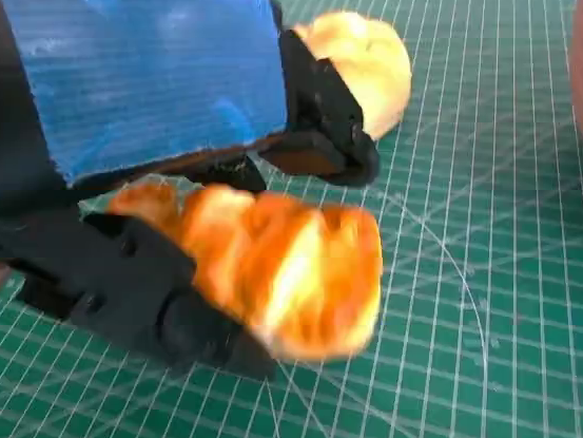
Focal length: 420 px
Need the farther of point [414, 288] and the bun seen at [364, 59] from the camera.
The bun seen at [364, 59]
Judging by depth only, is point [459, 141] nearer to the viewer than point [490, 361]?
No
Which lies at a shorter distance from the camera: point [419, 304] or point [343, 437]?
Point [343, 437]
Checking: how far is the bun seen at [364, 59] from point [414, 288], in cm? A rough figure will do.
11 cm
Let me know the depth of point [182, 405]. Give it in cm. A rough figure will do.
15 cm
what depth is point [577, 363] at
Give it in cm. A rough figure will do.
14 cm
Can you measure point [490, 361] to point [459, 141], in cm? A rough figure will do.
11 cm
